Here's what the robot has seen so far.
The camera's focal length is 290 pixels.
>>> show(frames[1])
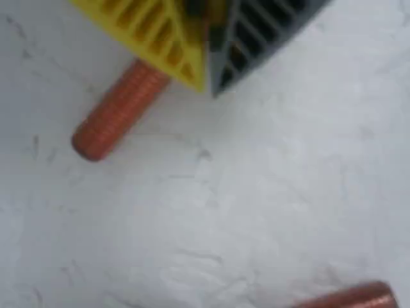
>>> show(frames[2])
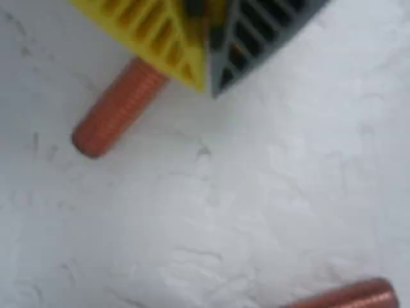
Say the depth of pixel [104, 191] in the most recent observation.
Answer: 150 mm.
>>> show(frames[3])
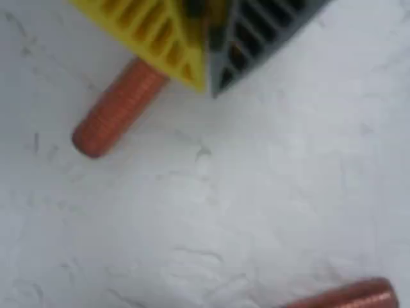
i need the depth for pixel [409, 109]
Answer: 136 mm.
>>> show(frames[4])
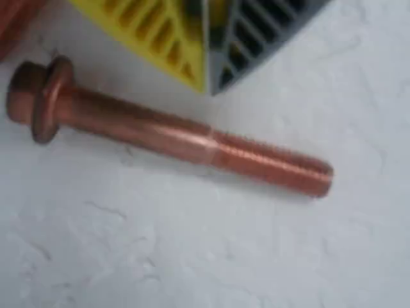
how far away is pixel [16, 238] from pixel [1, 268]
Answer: 19 mm.
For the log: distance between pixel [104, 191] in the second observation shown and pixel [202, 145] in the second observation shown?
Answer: 56 mm.
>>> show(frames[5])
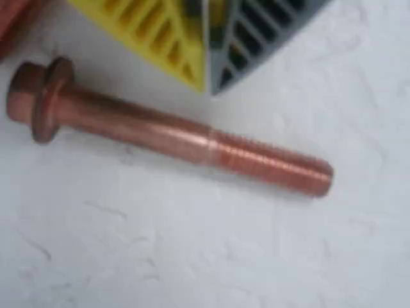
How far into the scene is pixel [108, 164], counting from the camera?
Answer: 141 mm.
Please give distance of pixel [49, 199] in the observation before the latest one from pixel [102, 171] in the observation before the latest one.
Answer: 27 mm.
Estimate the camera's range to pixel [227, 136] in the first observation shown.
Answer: 146 mm.
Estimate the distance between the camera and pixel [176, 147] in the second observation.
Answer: 149 mm.
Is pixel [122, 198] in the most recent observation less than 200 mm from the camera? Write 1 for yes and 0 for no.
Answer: 1
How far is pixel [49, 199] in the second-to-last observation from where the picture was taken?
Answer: 135 mm.
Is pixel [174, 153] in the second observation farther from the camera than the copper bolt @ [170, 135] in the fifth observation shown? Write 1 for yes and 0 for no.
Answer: 1
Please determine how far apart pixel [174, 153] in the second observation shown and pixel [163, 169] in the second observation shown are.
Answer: 10 mm.
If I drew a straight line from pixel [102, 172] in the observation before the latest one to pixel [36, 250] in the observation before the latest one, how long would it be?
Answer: 48 mm.
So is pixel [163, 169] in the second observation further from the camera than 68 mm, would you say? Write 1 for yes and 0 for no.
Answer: 1
